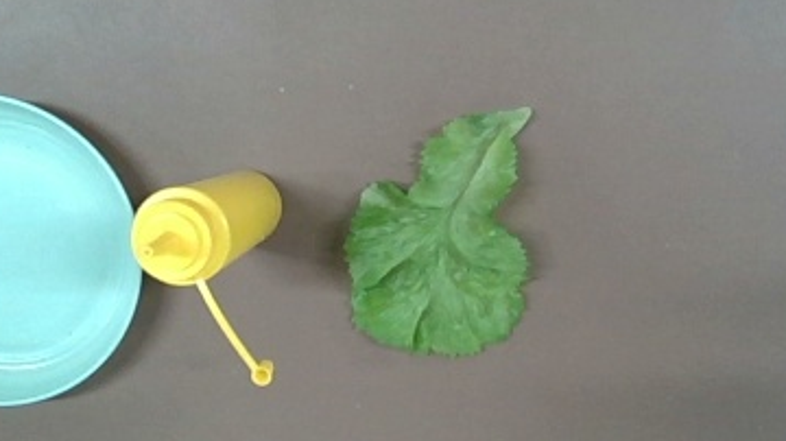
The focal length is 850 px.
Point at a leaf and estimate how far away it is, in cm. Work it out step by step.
Position in the image: (437, 271)
Opposite edges: (434, 352), (440, 134)
Size in pixels = sqrt((440 - 434)^2 + (352 - 134)^2) = 218 px
True size ≈ 14.0 cm
Depth = focal length * true size / size in pixels = 850 * 14.0 / 218 = 54.6 cm
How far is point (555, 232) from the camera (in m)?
0.54
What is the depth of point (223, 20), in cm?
52.1
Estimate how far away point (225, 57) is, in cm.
52.5
